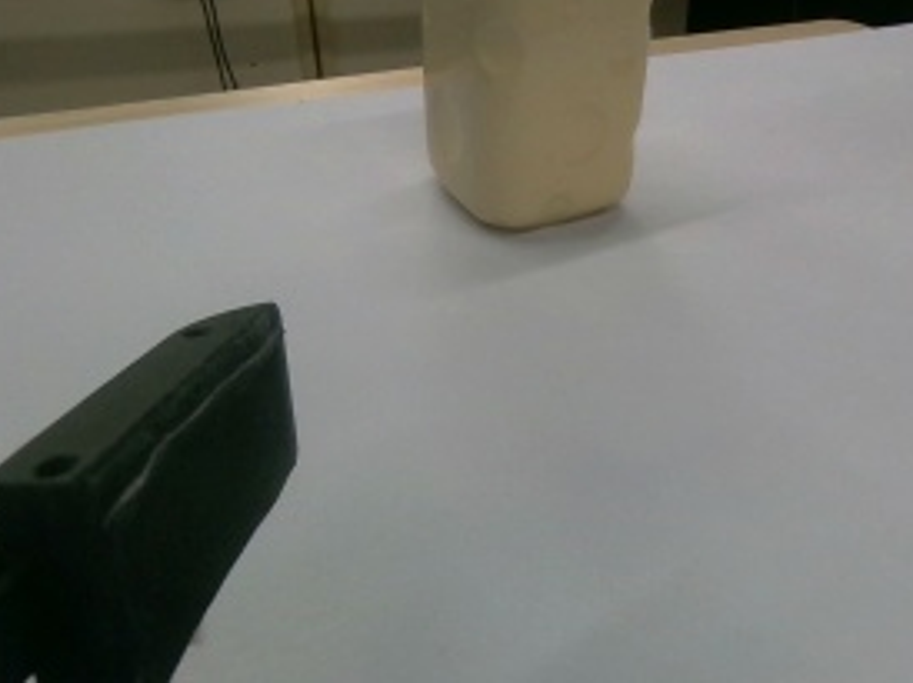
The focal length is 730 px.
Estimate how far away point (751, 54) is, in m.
0.578
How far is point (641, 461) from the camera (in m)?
0.218
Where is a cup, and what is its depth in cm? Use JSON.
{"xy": [534, 21], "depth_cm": 26.8}
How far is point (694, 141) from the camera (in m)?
0.427
